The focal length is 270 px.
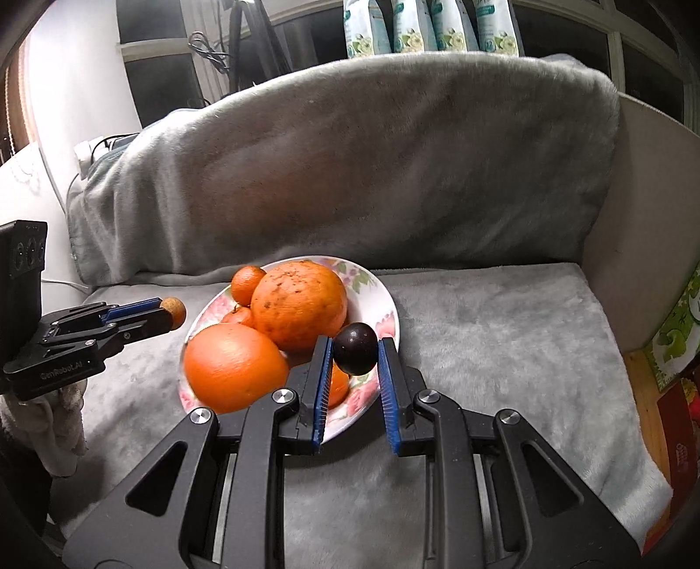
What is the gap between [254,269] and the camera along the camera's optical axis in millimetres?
218

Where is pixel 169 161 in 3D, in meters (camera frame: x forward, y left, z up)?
(0.208, 0.184, 0.115)

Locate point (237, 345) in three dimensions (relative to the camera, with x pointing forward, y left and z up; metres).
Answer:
(0.140, 0.065, -0.039)

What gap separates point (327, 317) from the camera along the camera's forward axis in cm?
17.3

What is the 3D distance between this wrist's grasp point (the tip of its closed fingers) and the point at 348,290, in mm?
94

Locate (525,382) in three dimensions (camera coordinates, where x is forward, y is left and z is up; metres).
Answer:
(0.143, -0.116, -0.071)

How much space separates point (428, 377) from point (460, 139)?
17.3cm

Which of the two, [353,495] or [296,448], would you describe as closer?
[296,448]

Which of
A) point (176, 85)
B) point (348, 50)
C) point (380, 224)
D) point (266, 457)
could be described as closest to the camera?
point (266, 457)

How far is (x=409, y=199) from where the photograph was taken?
0.698 ft

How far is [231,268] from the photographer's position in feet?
1.00

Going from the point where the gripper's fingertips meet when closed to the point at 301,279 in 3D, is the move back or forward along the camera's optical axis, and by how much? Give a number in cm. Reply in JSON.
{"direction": "forward", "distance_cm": 4.9}

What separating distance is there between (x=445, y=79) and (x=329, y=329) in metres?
0.19

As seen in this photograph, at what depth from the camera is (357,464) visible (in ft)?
0.43

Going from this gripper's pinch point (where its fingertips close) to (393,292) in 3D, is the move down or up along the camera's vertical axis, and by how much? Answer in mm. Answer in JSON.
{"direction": "up", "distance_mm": 22}

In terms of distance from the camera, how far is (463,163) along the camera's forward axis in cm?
18.2

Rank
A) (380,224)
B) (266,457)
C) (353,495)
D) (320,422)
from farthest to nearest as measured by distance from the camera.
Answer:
(380,224)
(353,495)
(320,422)
(266,457)

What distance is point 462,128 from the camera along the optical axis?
0.17m

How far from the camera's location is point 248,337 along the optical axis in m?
0.15

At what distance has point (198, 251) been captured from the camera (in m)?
0.29

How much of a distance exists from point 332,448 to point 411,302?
0.437 feet

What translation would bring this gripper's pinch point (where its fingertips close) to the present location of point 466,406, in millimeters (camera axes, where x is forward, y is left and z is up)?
(16, -71, -46)

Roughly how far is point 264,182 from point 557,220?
10.49 inches

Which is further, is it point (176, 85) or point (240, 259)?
point (176, 85)

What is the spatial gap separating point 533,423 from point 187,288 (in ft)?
1.27

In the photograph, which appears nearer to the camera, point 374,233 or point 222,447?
point 222,447

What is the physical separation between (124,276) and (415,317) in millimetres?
461
